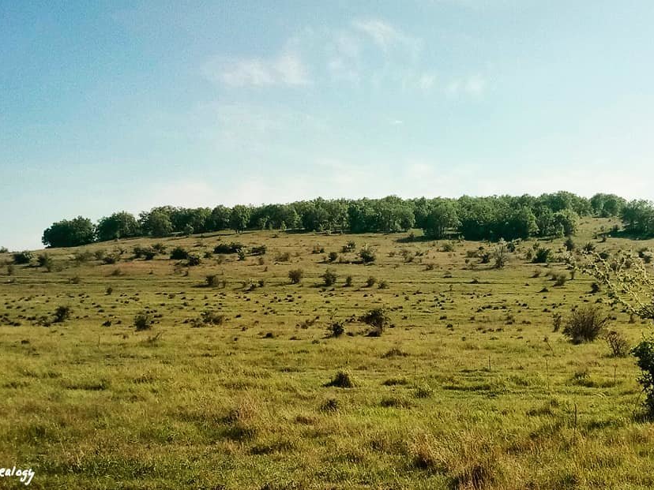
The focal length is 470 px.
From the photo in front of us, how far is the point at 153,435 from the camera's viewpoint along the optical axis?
41.7 feet

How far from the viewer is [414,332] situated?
4083 cm

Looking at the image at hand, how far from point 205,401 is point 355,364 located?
35.8ft

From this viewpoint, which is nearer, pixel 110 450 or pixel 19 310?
pixel 110 450

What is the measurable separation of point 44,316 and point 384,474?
5686 cm

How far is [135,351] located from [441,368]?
18836mm

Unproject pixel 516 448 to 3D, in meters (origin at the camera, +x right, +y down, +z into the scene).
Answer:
(4.43, 4.77, 10.83)

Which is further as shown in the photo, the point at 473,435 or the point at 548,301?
the point at 548,301

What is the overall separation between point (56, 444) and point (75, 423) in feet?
5.11

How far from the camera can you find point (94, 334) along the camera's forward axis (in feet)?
129

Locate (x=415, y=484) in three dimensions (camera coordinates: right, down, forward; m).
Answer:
(1.74, 4.72, 9.23)

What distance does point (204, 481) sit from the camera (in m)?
9.81

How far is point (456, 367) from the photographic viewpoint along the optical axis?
23796 mm

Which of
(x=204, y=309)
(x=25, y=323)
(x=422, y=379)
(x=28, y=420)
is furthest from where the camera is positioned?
(x=204, y=309)

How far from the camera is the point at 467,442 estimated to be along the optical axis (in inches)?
435

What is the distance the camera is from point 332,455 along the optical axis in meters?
10.8

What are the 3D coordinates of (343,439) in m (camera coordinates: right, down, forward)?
(0.42, 4.86, 11.83)

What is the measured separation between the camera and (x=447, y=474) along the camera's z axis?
9483 millimetres

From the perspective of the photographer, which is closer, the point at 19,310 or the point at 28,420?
the point at 28,420

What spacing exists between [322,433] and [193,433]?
3431 millimetres

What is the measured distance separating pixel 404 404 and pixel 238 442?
6.62 meters

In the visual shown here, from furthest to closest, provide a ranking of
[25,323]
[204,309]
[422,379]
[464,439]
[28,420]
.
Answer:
1. [204,309]
2. [25,323]
3. [422,379]
4. [28,420]
5. [464,439]

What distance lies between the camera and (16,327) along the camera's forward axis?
151ft
